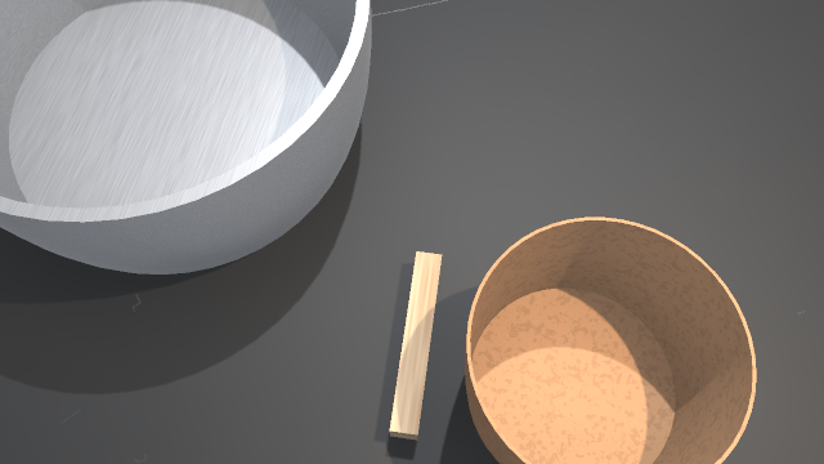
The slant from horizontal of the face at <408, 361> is 0 deg.
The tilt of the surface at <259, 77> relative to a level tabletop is 0 deg.
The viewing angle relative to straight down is 24 deg.
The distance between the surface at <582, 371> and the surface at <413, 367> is 66 millimeters.
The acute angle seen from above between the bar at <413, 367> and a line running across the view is 82 deg.
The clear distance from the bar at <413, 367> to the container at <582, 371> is 15 millimeters.
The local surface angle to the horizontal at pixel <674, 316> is 85 deg.
